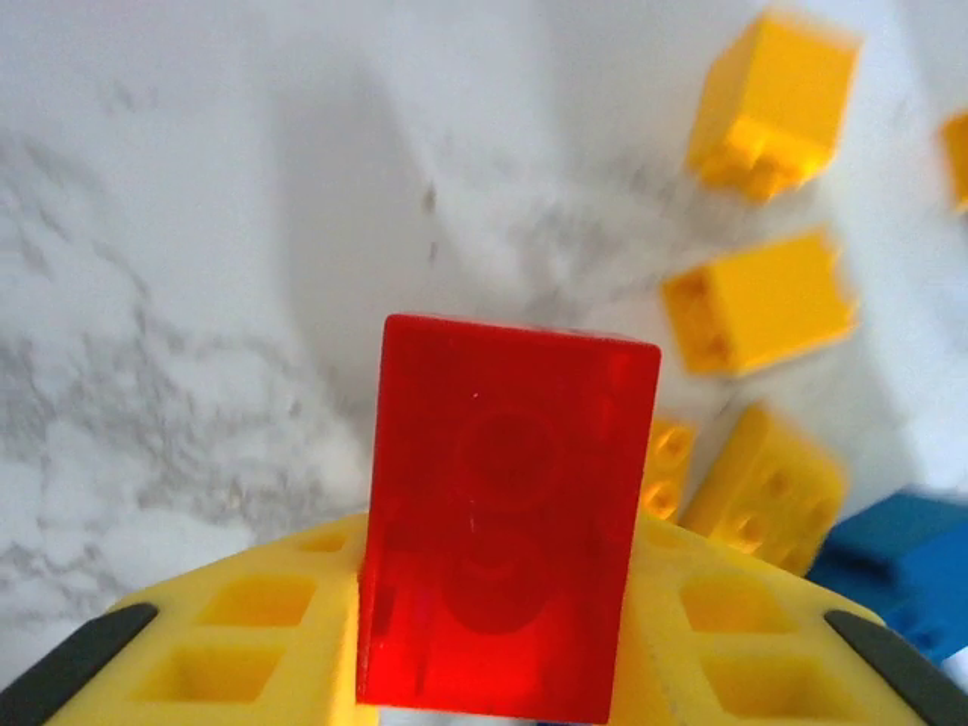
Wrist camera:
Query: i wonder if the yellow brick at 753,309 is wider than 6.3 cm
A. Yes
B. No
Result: B.
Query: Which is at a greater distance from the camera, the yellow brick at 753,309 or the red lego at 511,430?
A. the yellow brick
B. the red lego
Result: A.
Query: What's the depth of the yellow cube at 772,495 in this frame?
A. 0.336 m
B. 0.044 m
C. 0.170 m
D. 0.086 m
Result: C.
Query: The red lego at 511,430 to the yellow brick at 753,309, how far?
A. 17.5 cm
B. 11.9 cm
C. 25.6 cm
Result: B.
